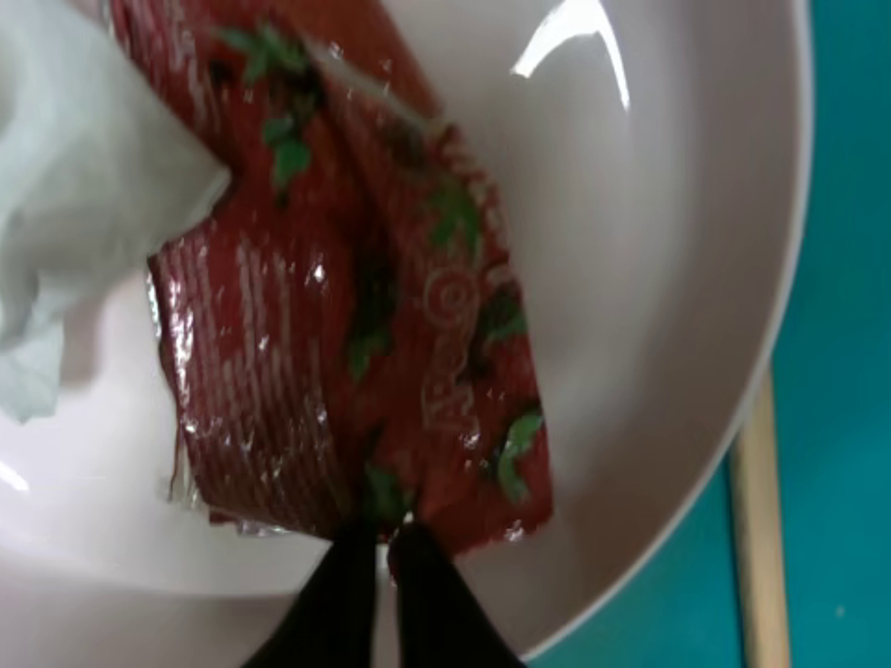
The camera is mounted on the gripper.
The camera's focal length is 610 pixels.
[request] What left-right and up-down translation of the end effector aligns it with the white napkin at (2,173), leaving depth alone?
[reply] 51 mm left, 56 mm up.
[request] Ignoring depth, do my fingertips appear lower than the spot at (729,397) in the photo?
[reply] Yes.
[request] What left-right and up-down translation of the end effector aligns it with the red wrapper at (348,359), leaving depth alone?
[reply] 6 mm left, 29 mm up.
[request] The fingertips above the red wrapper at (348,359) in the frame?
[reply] No.
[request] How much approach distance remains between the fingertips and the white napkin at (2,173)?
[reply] 11 mm.
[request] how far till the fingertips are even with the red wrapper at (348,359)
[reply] 9 mm.
